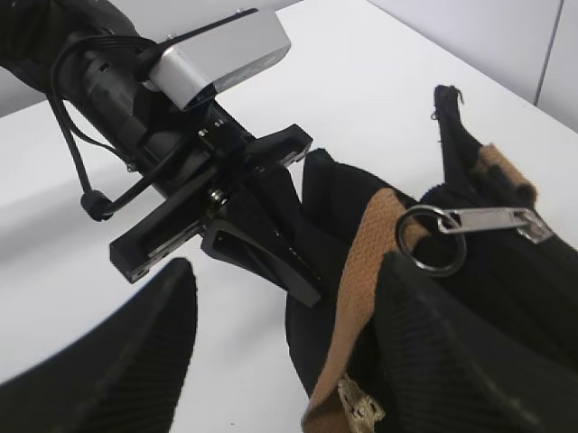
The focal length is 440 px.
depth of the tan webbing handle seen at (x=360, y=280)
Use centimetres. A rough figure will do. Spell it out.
Eighteen centimetres.
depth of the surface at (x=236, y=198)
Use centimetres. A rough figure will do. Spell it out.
Twenty-three centimetres.
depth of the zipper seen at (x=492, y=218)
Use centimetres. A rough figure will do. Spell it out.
Fourteen centimetres.
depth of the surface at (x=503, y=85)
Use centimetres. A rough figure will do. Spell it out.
Fifty centimetres.
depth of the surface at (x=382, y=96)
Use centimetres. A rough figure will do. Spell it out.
Fifty-two centimetres.
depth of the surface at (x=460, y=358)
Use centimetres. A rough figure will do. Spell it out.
Seven centimetres.
